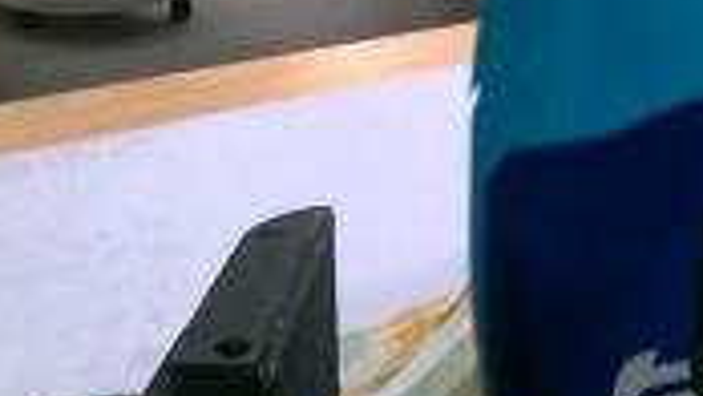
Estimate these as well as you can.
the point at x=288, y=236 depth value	10 cm
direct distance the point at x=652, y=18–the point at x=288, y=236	6 cm
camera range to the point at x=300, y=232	10 cm
